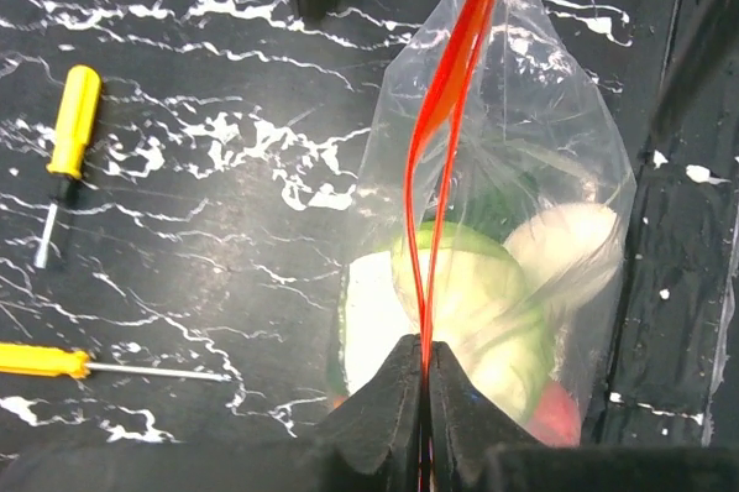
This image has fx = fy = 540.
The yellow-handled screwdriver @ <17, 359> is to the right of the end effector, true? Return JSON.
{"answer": false}
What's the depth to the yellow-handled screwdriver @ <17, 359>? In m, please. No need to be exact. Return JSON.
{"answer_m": 0.34}
